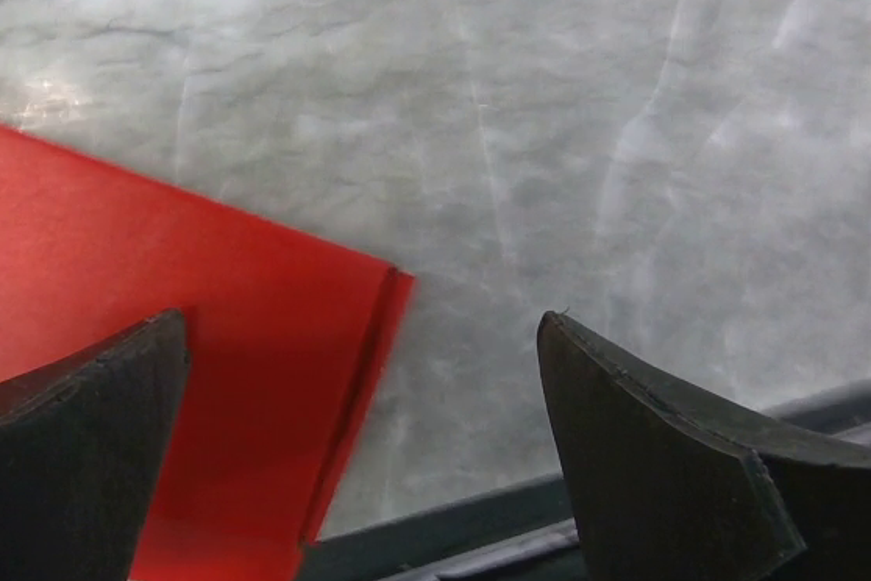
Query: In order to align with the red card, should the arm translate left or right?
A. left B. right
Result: A
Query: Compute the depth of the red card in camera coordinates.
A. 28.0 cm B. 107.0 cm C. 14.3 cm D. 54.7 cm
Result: C
